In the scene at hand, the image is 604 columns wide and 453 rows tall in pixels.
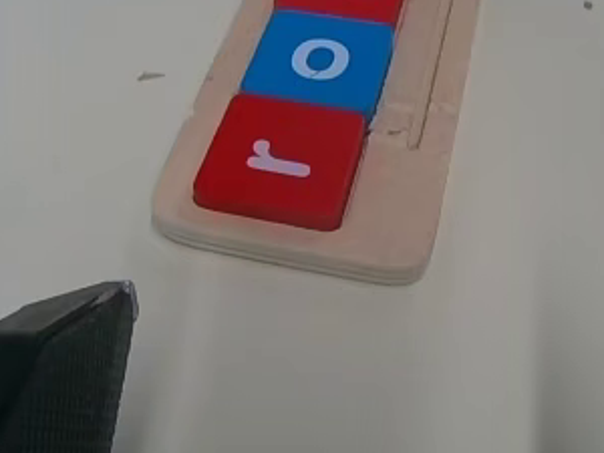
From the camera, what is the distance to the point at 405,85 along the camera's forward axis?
0.192 m

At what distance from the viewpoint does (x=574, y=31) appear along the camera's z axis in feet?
0.699

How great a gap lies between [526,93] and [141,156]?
0.096 metres

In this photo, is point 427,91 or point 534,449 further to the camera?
point 427,91

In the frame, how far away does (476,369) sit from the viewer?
0.156 m

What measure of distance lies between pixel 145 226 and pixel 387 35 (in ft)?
0.247

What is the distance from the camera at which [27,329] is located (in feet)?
0.262

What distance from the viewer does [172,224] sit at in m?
0.172

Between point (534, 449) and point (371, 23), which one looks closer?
point (534, 449)

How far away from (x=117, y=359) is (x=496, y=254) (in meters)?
0.097

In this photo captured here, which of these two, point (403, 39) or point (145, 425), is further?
point (403, 39)

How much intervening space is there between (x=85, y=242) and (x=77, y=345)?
0.298ft

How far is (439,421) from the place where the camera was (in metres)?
0.150

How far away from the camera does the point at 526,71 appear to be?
0.204m

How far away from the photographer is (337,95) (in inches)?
7.22

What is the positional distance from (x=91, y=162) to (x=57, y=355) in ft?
0.363

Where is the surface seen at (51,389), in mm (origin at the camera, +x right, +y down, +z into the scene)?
(-24, 16, 77)

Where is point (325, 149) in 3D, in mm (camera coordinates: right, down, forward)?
(5, -17, 174)

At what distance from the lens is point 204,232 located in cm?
17.1

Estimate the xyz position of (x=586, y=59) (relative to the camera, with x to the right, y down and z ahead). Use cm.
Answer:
(7.5, -4.4, 20.6)

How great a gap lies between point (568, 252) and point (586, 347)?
2.3 centimetres
